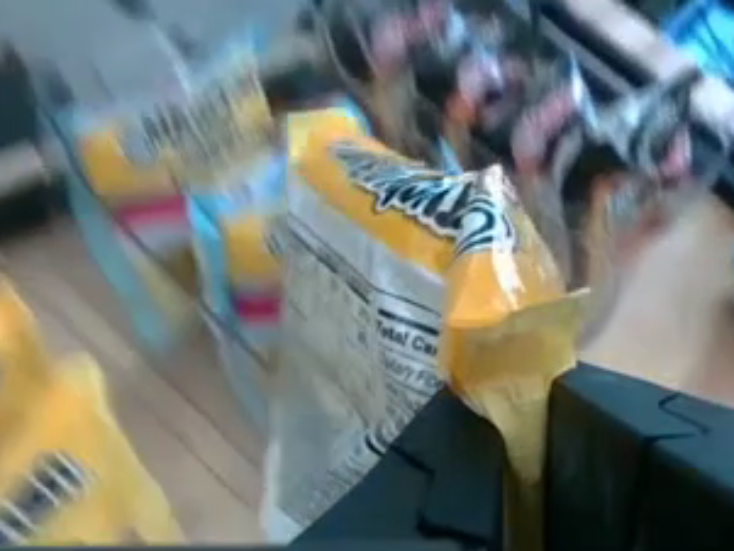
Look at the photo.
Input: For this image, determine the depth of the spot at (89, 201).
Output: approximately 379mm
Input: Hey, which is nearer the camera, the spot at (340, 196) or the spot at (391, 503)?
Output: the spot at (391, 503)
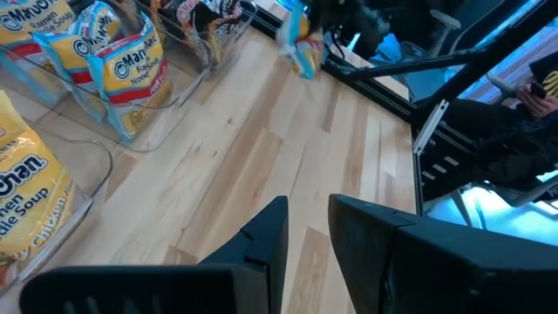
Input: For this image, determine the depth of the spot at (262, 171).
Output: approximately 473mm
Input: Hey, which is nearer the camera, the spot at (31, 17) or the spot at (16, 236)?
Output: the spot at (16, 236)
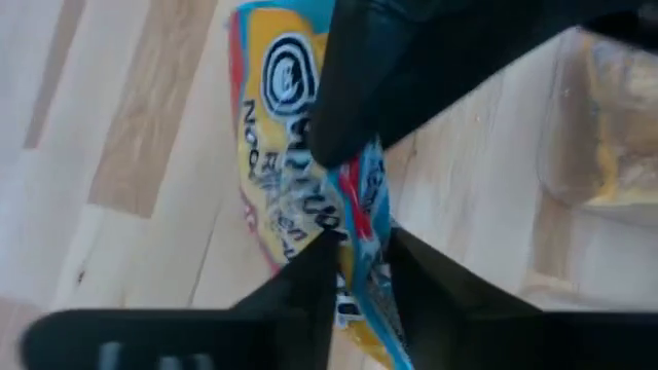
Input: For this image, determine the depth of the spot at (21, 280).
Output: approximately 219mm
